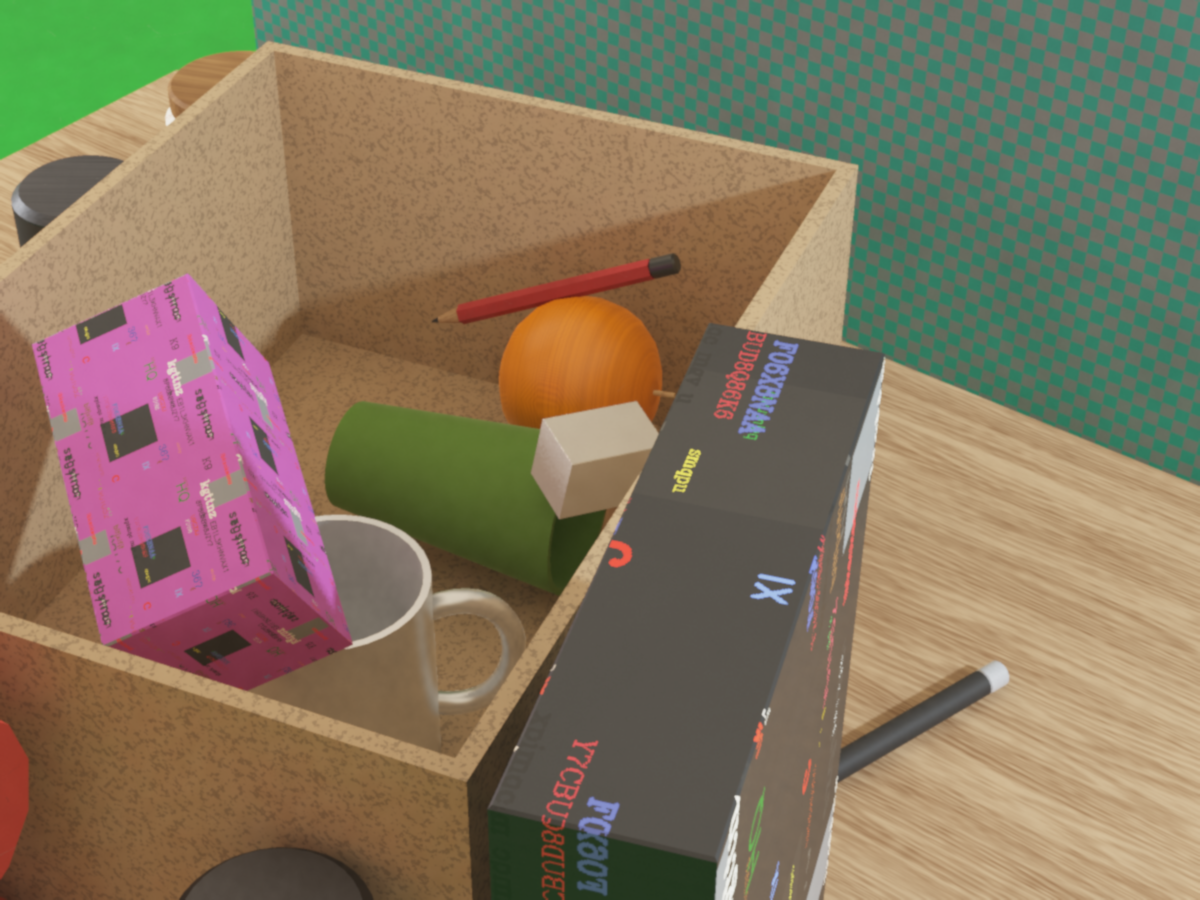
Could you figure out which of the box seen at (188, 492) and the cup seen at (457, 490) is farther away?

the cup

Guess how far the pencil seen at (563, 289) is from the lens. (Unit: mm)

947 millimetres

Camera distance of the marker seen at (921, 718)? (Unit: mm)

865 millimetres

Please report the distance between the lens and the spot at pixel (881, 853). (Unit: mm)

820 millimetres

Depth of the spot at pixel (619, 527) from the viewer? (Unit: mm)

525 millimetres

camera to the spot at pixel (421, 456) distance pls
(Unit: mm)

900 millimetres

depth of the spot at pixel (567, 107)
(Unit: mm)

951 millimetres

